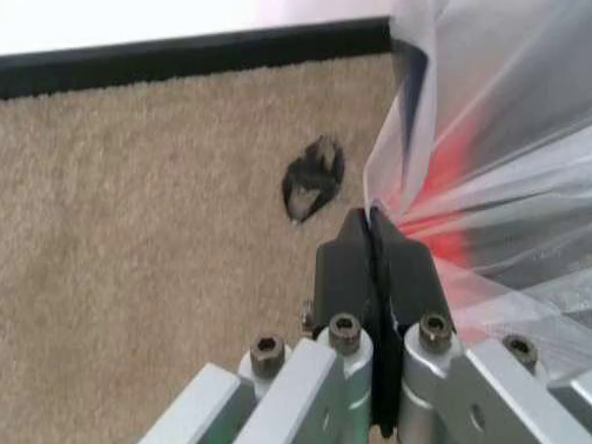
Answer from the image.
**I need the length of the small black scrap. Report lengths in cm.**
9.6 centimeters

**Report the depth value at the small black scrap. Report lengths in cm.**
49.4 centimeters

